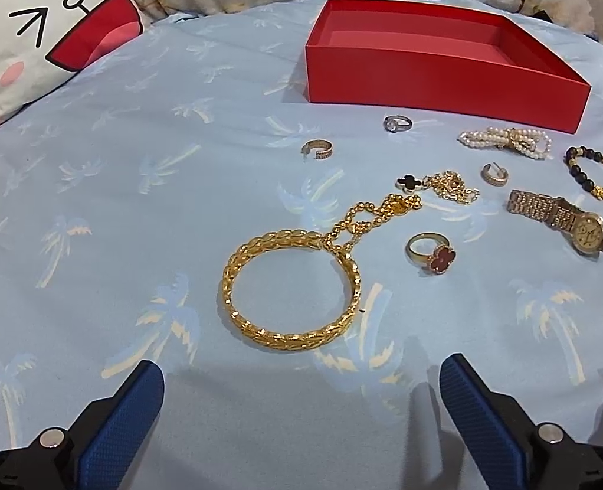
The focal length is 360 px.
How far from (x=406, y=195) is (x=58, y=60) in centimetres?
51.7

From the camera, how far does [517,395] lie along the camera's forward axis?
11.1 cm

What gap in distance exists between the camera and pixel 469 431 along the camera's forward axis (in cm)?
8.7

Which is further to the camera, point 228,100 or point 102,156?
point 228,100

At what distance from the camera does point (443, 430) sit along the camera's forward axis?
10.8 centimetres

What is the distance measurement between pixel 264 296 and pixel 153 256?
6.4cm

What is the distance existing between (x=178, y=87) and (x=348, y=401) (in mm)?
334

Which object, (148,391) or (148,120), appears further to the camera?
(148,120)

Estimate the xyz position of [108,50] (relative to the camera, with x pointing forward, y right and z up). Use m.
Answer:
(0.450, -0.300, 0.306)

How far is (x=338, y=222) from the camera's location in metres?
0.177

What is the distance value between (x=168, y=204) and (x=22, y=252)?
0.106 meters

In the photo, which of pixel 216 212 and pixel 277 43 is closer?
pixel 216 212

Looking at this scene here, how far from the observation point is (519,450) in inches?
2.41

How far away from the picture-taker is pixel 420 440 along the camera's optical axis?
0.350ft

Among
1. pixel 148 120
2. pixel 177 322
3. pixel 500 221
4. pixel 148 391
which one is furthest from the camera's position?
pixel 148 120

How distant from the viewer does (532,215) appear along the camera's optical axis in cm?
17.5

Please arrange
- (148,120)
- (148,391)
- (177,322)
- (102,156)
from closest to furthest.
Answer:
(148,391), (177,322), (102,156), (148,120)

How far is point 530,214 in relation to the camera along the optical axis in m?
0.175

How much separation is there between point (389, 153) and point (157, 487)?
0.706 feet

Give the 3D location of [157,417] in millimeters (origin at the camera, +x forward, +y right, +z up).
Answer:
(117, -54, -64)

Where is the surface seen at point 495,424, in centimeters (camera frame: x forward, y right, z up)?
(7.3, 4.9, -4.4)

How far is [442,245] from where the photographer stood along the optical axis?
15.7cm

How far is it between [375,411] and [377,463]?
19mm
